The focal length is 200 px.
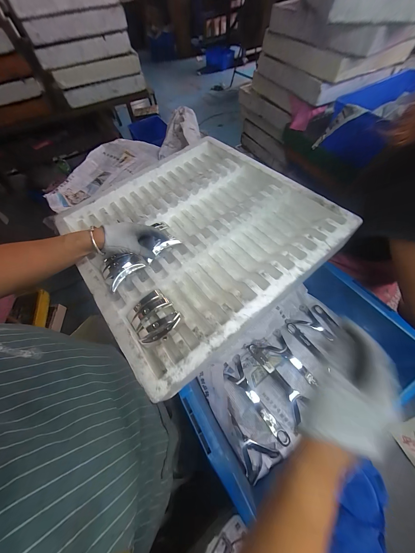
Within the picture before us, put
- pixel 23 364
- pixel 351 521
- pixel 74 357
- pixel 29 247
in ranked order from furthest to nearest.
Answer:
pixel 351 521, pixel 29 247, pixel 74 357, pixel 23 364

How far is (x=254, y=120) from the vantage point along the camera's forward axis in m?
1.398

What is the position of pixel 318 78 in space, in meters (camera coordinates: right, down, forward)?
(0.520, -0.929, 0.920)

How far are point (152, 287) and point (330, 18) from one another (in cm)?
120.2

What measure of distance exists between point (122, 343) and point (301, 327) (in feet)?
1.621

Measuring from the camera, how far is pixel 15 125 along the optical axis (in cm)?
122.7

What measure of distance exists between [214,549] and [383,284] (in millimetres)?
787

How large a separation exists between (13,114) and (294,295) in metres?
1.873

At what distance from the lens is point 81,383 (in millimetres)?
216

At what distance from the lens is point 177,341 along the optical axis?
0.346 meters

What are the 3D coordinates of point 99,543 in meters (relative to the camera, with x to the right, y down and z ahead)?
(-0.077, 0.192, 0.141)

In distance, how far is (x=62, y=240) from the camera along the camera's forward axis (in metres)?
0.361

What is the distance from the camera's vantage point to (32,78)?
1.107m

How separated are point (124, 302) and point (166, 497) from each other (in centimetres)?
31.2

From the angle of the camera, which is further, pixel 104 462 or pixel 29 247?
pixel 29 247

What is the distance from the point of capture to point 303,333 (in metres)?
0.575

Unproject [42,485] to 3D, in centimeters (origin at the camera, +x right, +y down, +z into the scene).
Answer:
(-10.9, 13.8, 12.9)

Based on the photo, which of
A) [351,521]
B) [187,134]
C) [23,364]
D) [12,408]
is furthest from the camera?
[187,134]

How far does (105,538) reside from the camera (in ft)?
0.477

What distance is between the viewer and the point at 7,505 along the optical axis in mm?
112

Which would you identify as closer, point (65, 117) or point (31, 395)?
point (31, 395)

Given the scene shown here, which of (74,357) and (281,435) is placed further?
(281,435)

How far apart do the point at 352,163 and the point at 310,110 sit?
354 mm
